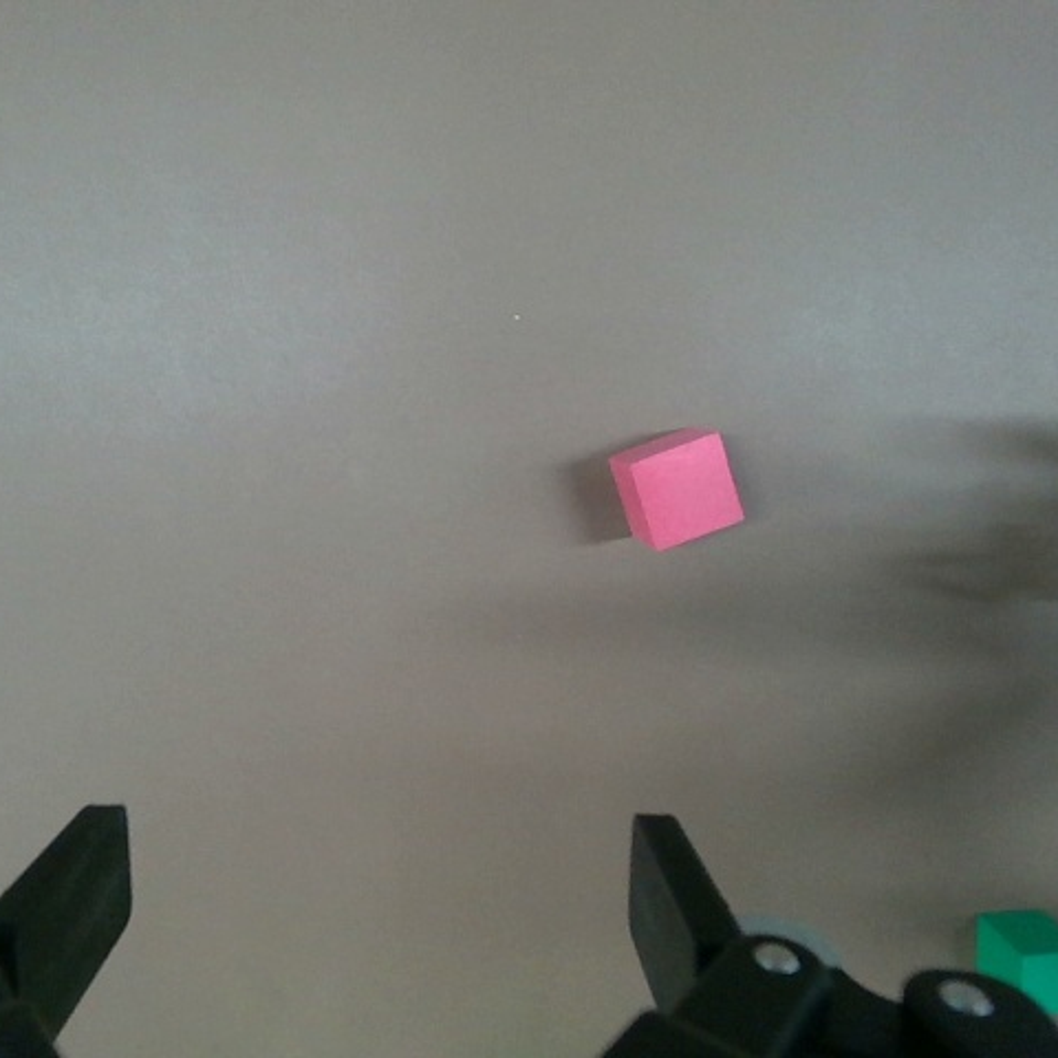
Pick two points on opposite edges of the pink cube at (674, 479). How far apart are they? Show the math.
Physical span ≈ 6.7 cm
Opposite edges: (661, 438), (693, 539)
Span in pixels = √((693 − 661)² + (539 − 438)²) = 106 px
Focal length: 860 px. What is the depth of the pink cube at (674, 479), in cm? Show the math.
Depth = focal length × physical span ÷ span in pixels = 860 × 6.7 ÷ 106 = 54.4 cm
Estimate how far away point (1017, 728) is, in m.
0.629
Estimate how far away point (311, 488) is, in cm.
59.1
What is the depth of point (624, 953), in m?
0.656
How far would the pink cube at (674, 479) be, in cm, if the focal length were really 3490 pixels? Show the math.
Depth = focal length × physical span ÷ span in pixels = 3490 × 6.7 ÷ 106 = 220.6 cm
